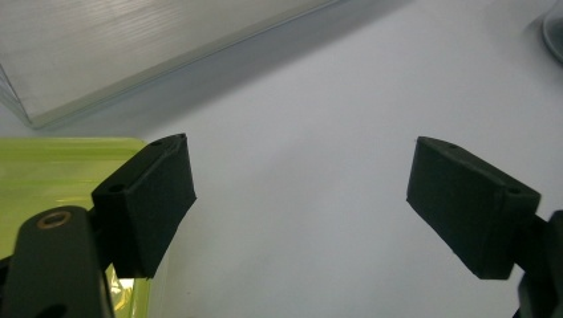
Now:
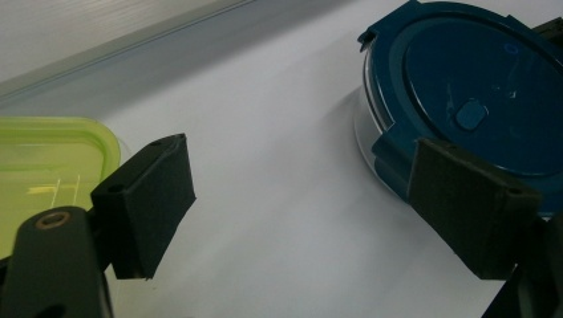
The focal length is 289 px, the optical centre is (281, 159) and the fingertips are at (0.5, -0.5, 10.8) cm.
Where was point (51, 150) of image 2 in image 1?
[100, 166]
